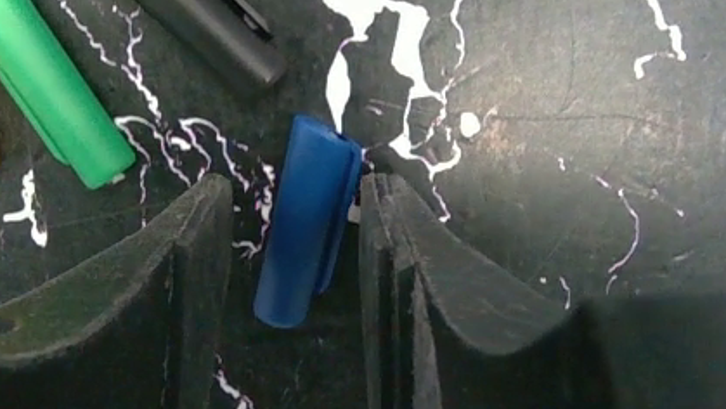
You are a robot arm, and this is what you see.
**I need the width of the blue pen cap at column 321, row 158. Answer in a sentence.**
The blue pen cap at column 321, row 158 is roughly 1.4 cm across.

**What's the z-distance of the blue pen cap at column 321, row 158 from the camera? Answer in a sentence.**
The camera sees the blue pen cap at column 321, row 158 at a depth of 14.4 cm.

